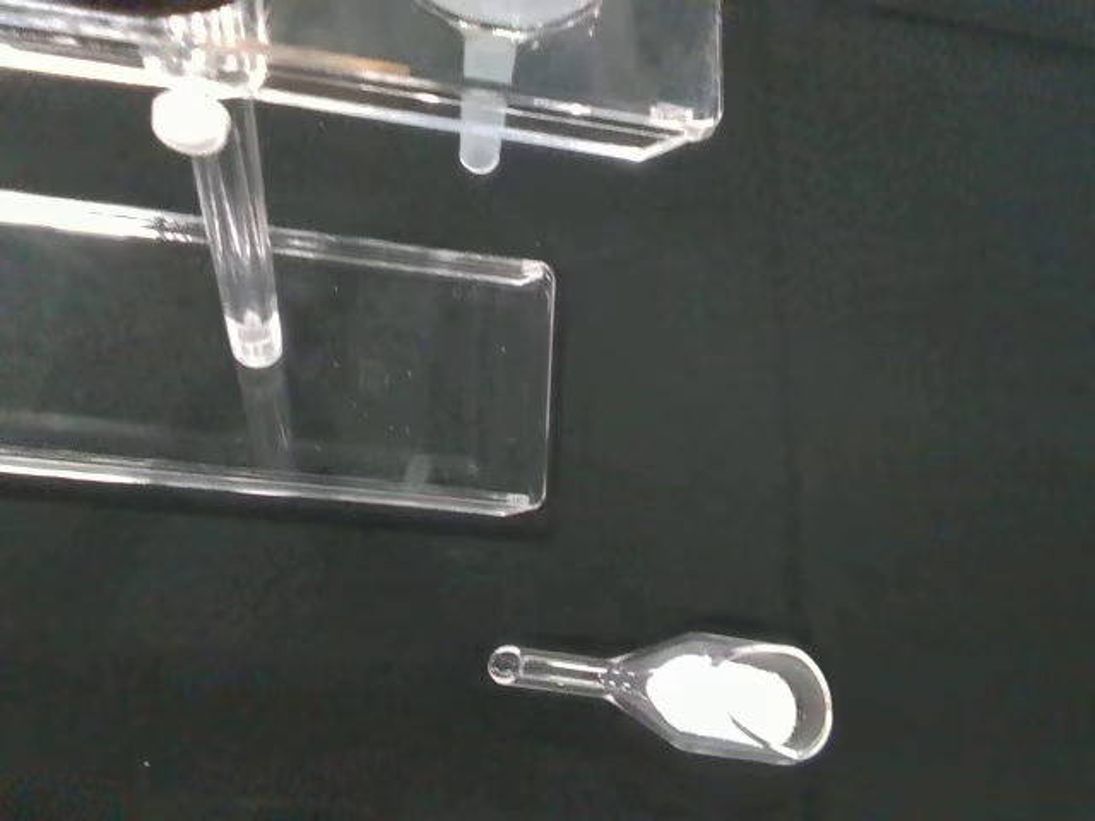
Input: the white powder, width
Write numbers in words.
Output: two centimetres
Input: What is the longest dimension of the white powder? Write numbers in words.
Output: five centimetres
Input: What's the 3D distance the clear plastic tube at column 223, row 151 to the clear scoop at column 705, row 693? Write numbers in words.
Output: twenty-one centimetres
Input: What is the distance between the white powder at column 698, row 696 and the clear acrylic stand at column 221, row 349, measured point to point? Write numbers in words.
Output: nineteen centimetres
